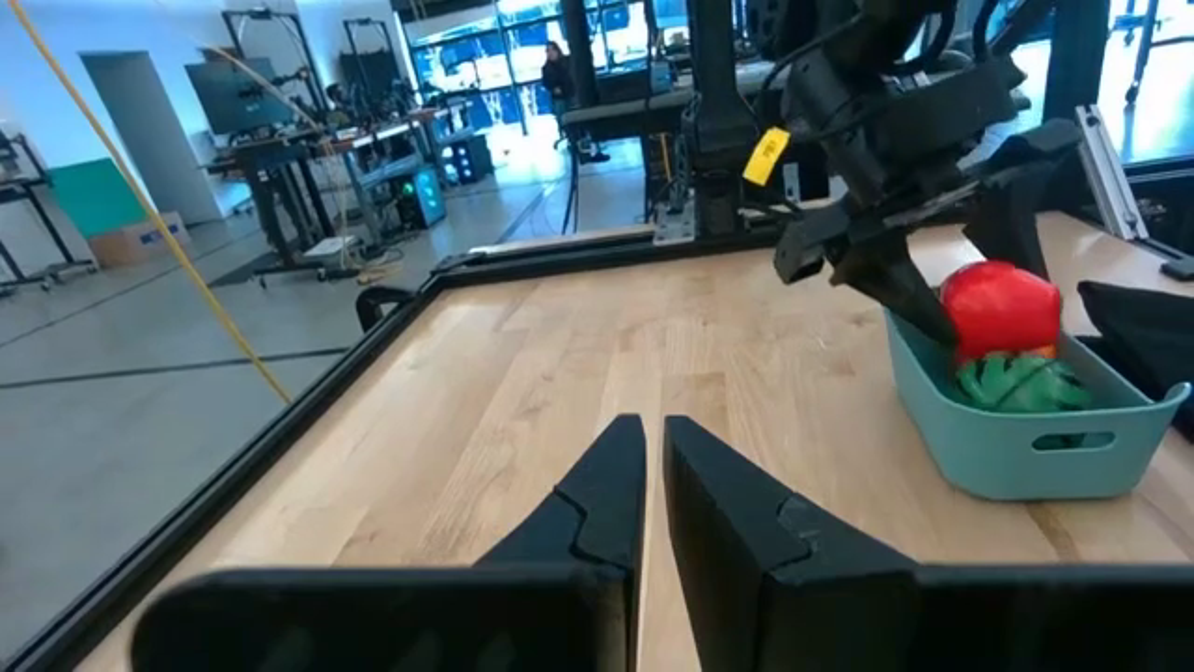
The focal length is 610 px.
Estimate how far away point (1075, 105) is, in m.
0.623
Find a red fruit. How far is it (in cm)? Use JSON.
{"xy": [1000, 301], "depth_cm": 32.4}
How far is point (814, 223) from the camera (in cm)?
34.6
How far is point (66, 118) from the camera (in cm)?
505.6
